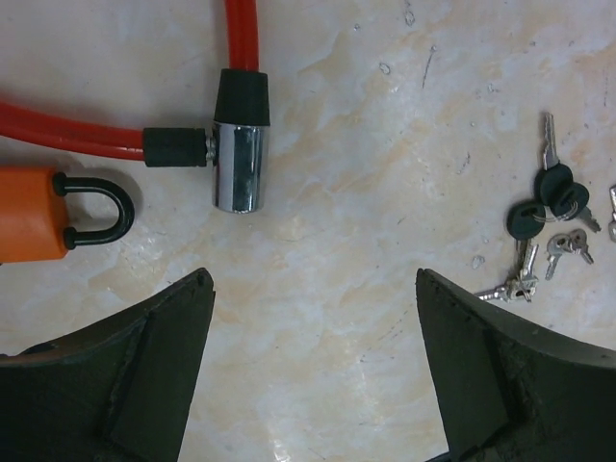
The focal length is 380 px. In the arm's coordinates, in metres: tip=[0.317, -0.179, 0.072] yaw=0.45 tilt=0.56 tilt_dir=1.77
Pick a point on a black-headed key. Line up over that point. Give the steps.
Black-headed key: at (574, 192)
Spot straight below the gripper: (300, 232)
Offset right in the image: about 0.156 m
Offset up in the image: about 0.018 m
Image right, in the arm's axes = (cos(yaw), sin(yaw)) = (cos(0.45), sin(0.45)) = (0.900, 0.435)
Image up, in the arm's axes = (-sin(yaw), cos(yaw)) = (-0.435, 0.900)
Move = offset right * image right + offset up * image up = 0.156 * (0.900, 0.435) + 0.018 * (-0.435, 0.900) = (0.133, 0.084) m
Goal = tip + move = (0.317, -0.179) + (0.133, 0.084) = (0.450, -0.095) m
Distance to move = sqrt(0.133^2 + 0.084^2) = 0.157 m
Lined up to begin with (within 0.02 m)? 0.157 >= 0.02, so no
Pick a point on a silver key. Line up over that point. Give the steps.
Silver key: at (559, 243)
Spot straight below the gripper: (300, 232)
Offset right in the image: about 0.166 m
Offset up in the image: about -0.018 m
Image right, in the arm's axes = (cos(yaw), sin(yaw)) = (cos(0.45), sin(0.45)) = (0.900, 0.435)
Image up, in the arm's axes = (-sin(yaw), cos(yaw)) = (-0.435, 0.900)
Move = offset right * image right + offset up * image up = 0.166 * (0.900, 0.435) + (-0.018) * (-0.435, 0.900) = (0.157, 0.056) m
Goal = tip + move = (0.317, -0.179) + (0.157, 0.056) = (0.474, -0.123) m
Distance to move = sqrt(0.157^2 + 0.056^2) = 0.167 m
Lined up to begin with (within 0.02 m)? 0.167 >= 0.02, so no
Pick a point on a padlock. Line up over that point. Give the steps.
Padlock: at (37, 233)
Spot straight below the gripper: (300, 232)
Offset right in the image: about -0.117 m
Offset up in the image: about 0.014 m
Image right, in the arm's axes = (cos(yaw), sin(yaw)) = (cos(0.45), sin(0.45)) = (0.900, 0.435)
Image up, in the arm's axes = (-sin(yaw), cos(yaw)) = (-0.435, 0.900)
Move = offset right * image right + offset up * image up = -0.117 * (0.900, 0.435) + 0.014 * (-0.435, 0.900) = (-0.111, -0.038) m
Goal = tip + move = (0.317, -0.179) + (-0.111, -0.038) = (0.206, -0.217) m
Distance to move = sqrt((-0.111)^2 + (-0.038)^2) = 0.117 m
Lined up to begin with (within 0.02 m)? 0.117 >= 0.02, so no
